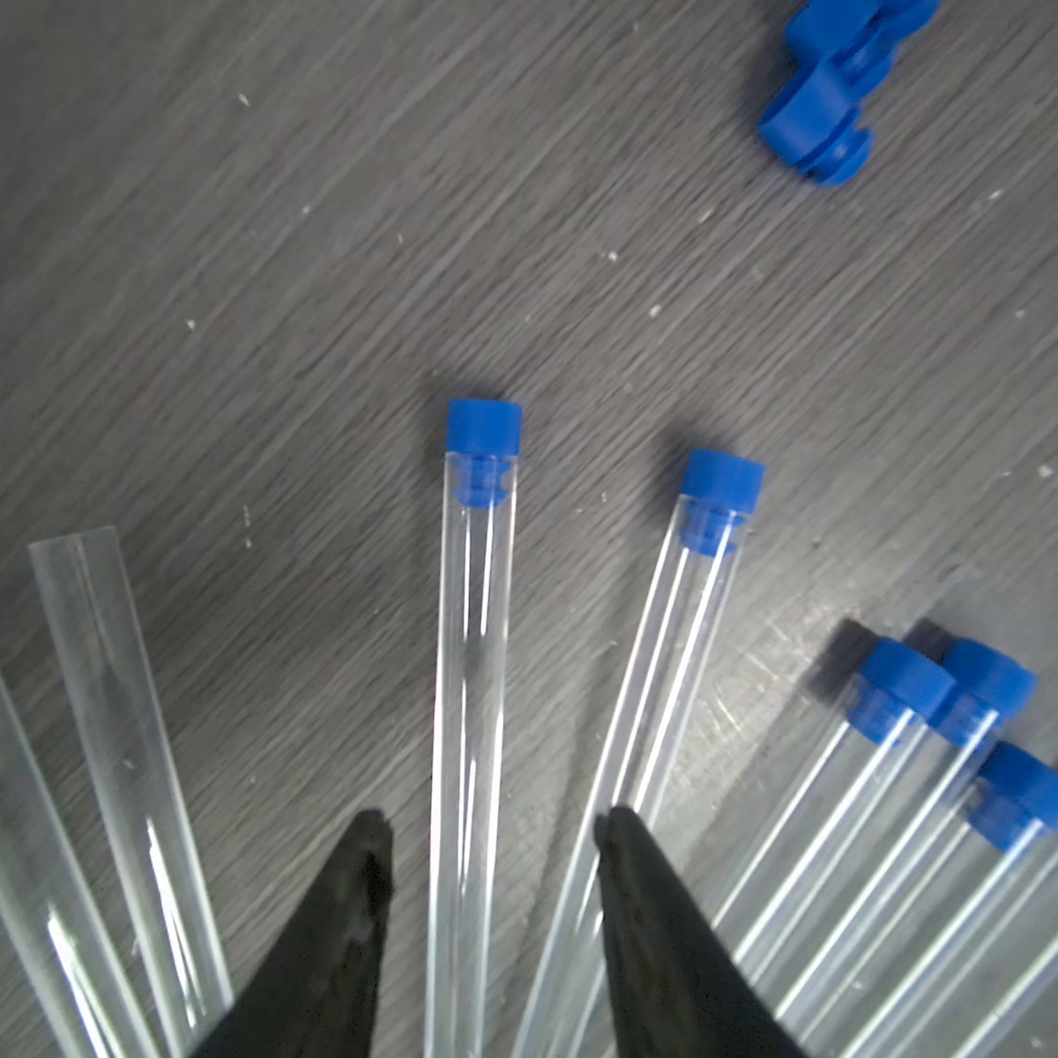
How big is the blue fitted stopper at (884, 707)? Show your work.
Real size ≈ 2.0 cm
Opposite edges: (865, 736), (921, 655)
Apparent size = √((921 - 865)² + (736 - 655)²) = 98 px
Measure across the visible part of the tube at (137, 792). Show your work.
Real size ≈ 1.9 cm
Opposite edges: (99, 802), (178, 782)
Apparent size = √((178 - 99)² + (802 - 782)²) = 81 px
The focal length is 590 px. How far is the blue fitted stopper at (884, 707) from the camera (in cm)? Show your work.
Distance = focal length · real size / apparent size = 590 · 2.0 / 98 = 12.0 cm
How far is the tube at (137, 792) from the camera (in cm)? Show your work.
Distance = focal length · real size / apparent size = 590 · 1.9 / 81 = 13.8 cm
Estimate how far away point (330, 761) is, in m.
0.137
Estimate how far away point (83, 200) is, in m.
0.123
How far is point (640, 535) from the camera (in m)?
0.134
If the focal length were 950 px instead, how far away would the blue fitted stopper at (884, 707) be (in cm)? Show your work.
Distance = focal length · real size / apparent size = 950 · 2.0 / 98 = 19.4 cm
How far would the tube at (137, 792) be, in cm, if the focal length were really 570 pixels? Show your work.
Distance = focal length · real size / apparent size = 570 · 1.9 / 81 = 13.4 cm
